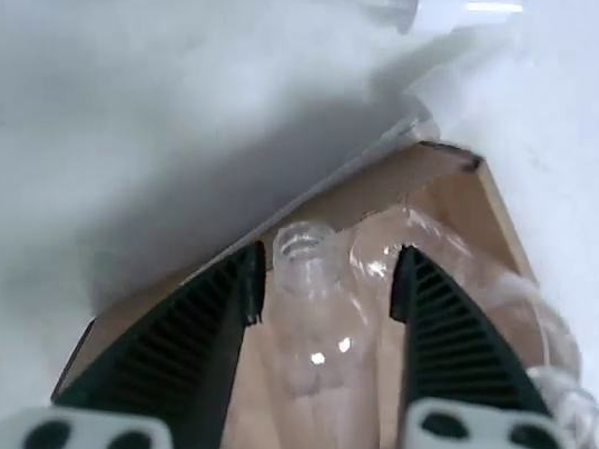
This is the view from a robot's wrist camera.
Measured from the camera, the point at (298, 438) is twenty-three centimetres away.
The photo places the point at (597, 132) at a depth of twenty-three centimetres.
The point at (376, 50) and the point at (298, 387) are fifteen centimetres apart.
Comparing how far the point at (376, 50) and the point at (559, 282) are from the camera, the nearer is the point at (376, 50).
Looking through the camera, the point at (298, 387) is about twenty-three centimetres away.
From the viewpoint of this photo, the point at (444, 119) is twenty-two centimetres away.
